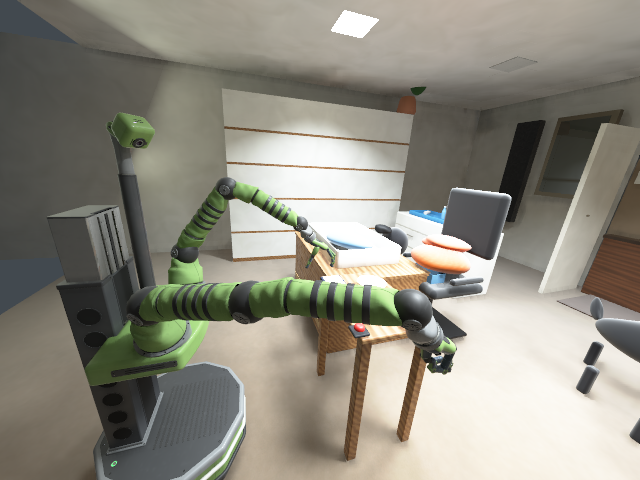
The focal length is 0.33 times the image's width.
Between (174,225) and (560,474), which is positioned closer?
(560,474)

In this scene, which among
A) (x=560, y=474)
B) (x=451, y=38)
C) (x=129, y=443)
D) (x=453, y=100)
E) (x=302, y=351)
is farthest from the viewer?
(x=453, y=100)

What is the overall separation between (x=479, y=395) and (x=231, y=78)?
176.46 inches

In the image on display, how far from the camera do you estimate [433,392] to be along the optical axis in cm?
162.4

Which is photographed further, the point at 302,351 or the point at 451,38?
the point at 451,38

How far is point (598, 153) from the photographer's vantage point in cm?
257.1

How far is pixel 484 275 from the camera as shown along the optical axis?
9.380 ft

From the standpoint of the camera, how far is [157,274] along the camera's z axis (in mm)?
3048

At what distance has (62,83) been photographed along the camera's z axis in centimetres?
286.4

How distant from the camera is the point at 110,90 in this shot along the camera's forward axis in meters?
3.009

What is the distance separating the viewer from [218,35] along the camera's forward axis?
7.860ft

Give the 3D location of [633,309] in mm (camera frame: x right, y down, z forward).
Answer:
(3714, 823, 2765)

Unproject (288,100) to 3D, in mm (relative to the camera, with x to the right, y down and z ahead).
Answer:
(-419, -1855, 3103)

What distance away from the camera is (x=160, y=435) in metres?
1.057

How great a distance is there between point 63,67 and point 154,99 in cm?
94.4

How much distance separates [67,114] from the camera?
116.56 inches

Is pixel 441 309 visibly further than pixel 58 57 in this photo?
No

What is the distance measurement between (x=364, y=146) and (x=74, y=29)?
3527 millimetres

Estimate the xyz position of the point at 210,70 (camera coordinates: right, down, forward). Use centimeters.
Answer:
(-152.2, -235.5, 324.3)

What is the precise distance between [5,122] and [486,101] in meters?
6.903

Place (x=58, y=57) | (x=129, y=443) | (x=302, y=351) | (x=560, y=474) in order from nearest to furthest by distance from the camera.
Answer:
(x=129, y=443)
(x=560, y=474)
(x=302, y=351)
(x=58, y=57)

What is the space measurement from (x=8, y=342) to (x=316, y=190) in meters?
3.366

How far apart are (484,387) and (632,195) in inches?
128.26
